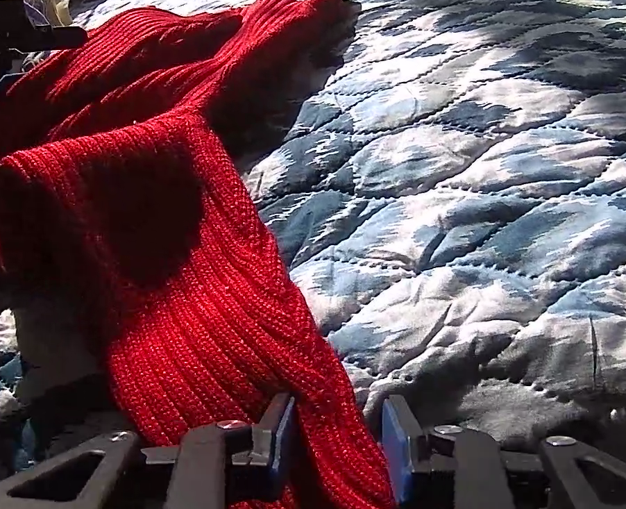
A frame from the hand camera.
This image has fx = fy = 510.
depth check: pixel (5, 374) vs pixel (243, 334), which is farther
pixel (5, 374)
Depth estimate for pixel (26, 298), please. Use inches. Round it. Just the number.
10
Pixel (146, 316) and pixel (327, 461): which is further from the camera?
pixel (146, 316)
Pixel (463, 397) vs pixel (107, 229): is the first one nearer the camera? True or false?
True
